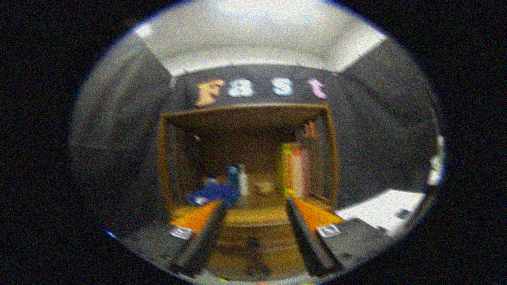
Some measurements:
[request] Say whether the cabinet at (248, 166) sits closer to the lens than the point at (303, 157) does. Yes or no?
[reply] no
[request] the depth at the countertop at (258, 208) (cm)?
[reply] Approximately 45.3 cm.
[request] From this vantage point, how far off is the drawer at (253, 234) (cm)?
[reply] Roughly 32.8 cm from the viewpoint.
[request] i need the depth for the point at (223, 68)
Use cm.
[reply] Roughly 114.1 cm from the viewpoint.
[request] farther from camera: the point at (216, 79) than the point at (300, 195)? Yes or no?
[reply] yes
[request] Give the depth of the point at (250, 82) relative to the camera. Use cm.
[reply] About 112.2 cm.
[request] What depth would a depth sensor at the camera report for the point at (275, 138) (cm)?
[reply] Close to 73.9 cm.
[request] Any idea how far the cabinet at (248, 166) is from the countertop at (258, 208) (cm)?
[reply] 30.3 cm
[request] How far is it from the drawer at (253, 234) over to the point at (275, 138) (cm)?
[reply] About 57.4 cm apart.
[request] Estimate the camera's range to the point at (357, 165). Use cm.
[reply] Looks like 104.8 cm.
